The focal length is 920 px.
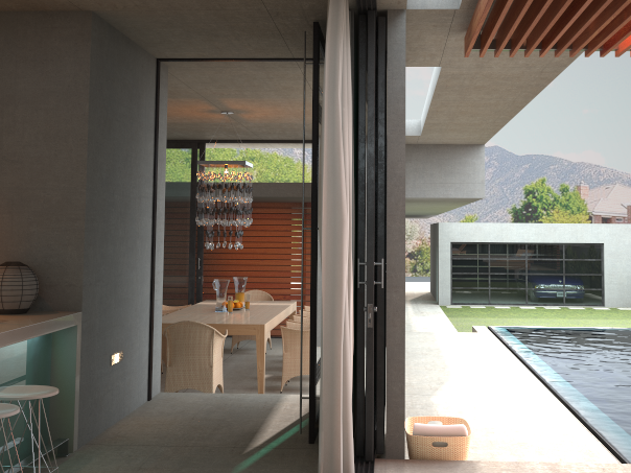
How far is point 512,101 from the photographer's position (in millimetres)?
10458

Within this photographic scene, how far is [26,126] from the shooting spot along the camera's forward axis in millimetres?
6329

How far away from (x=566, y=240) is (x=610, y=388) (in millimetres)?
20982

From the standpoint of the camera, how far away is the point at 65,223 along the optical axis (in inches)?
248

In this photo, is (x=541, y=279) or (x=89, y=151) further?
(x=541, y=279)

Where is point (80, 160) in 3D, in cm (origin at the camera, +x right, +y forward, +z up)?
(-159, 630, 52)

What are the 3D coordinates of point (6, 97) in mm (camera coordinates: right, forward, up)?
(-2116, 6338, 955)

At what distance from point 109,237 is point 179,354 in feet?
8.84

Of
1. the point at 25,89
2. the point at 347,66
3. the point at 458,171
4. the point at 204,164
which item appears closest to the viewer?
the point at 347,66

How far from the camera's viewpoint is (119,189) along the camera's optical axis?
278 inches

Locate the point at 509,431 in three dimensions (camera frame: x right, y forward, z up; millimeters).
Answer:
(1731, 8384, -1732)

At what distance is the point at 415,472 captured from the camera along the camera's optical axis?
5.81 m

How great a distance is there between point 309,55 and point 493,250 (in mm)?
24373

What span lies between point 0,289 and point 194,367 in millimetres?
3507

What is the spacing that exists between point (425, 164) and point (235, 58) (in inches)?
321

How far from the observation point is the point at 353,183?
6.08 m

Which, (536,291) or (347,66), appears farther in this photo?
(536,291)

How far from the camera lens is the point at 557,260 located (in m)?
31.2

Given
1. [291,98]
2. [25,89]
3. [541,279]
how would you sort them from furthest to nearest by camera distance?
[541,279] → [291,98] → [25,89]

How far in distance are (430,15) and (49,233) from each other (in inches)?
118

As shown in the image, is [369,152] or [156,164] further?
[156,164]

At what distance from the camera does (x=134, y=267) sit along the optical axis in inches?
297

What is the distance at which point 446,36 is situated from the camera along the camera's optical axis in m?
6.95
